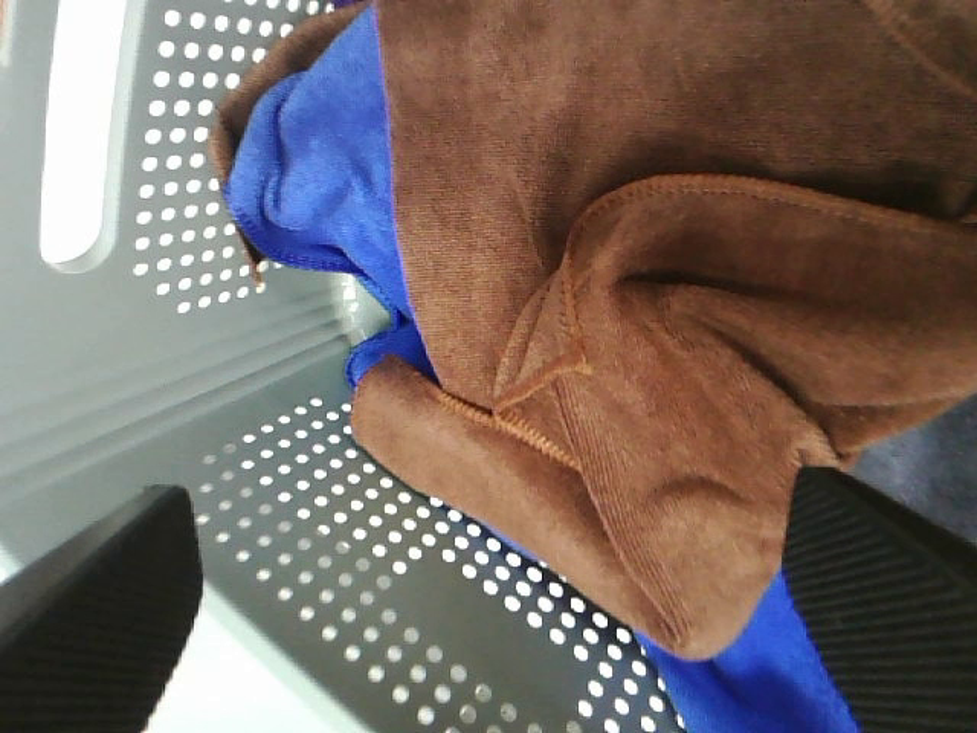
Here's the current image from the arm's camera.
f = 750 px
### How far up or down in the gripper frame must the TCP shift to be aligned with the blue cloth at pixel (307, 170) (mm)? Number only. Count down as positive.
-28

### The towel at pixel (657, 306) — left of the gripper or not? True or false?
false

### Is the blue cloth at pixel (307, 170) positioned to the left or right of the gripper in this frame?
left

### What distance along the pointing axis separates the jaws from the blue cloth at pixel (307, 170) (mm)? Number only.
192

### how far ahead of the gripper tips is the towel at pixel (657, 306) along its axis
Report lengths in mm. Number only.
116

